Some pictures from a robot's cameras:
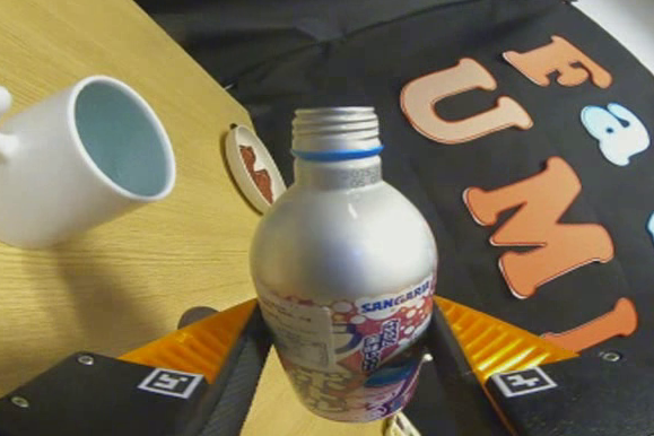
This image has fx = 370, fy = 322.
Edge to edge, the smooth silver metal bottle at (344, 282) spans 6.0 centimeters.
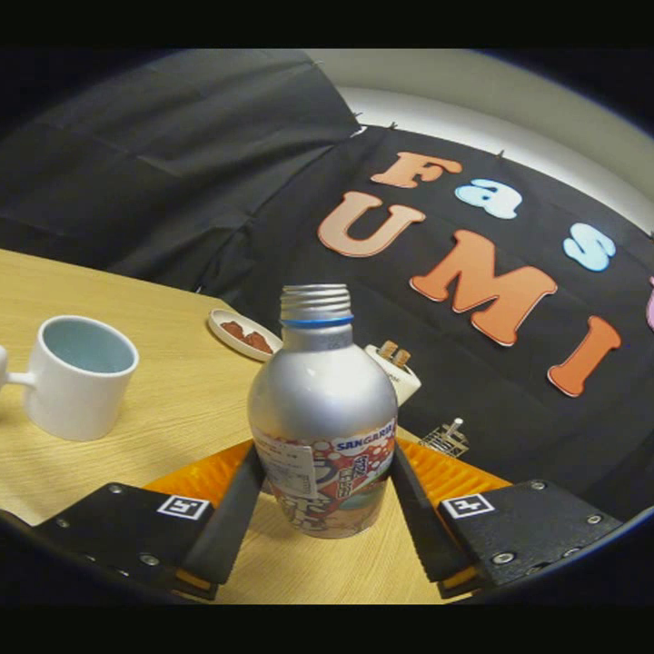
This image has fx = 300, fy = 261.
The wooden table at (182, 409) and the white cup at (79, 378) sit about 19.1 centimeters from each other.
